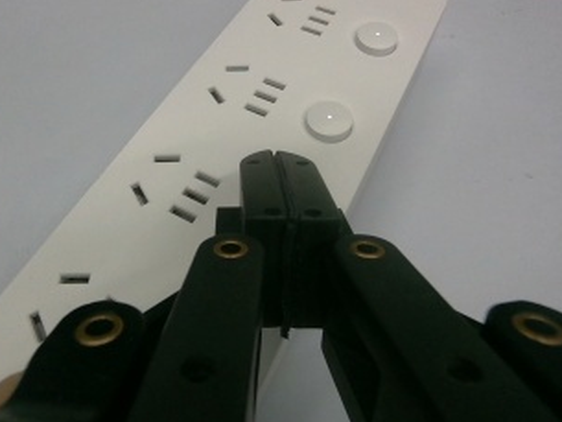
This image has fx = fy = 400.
(1) Can you tell how far the surface at (x=234, y=155) is from the camera, in centimetres? Roughly is fine.
Solution: The camera is 12 cm from the surface at (x=234, y=155).
(2) Does this frame include the power strip? (Y/N)
Solution: Y.
(3) Next, the distance between the surface at (x=225, y=137) and the surface at (x=470, y=268). Answer in centimetres. Roughly is fine.
Solution: My estimate is 9 cm.
